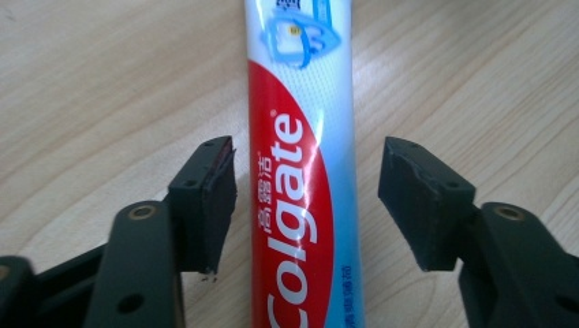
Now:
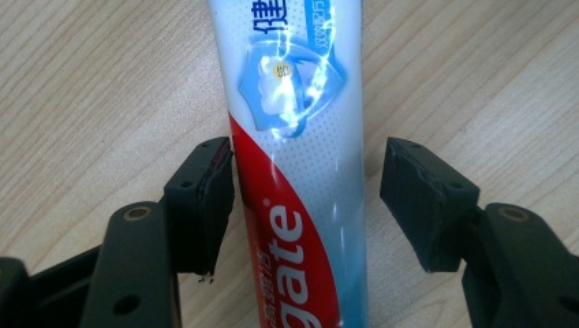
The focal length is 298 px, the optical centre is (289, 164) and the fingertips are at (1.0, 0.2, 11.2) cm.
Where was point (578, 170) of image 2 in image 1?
[535, 155]
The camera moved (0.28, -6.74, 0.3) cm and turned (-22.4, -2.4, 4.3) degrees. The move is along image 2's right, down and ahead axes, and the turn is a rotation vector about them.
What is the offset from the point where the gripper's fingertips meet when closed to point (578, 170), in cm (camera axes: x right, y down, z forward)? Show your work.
Same point in image 1: (535, 155)
Lens distortion: small
Without the rotation = (535, 155) rotated by (22.4, 2.4, -4.3) degrees = (580, 5)
Shift in y = 5 - 170 = -165 px
Pixels from centre = 5 - 164 = -159 px
Depth = (focal length * move down - pixels from centre * move ahead) / shift = (298 * (-6.74) - (-159) * 0.3) / (-165) = (-2008.52 - (-47.7)) / (-165) = -1960.82 / (-165) = 11.9 cm
Right of the camera ≈ 11.7 cm
Down from the camera ≈ 0.2 cm
From the fingertips = (right, down, depth) - fingertips = (11.7, 0.2, 11.9) - (1.0, 0.2, 11.2) = (10.7, 0.0, 0.7) cm
Between the fingers? no
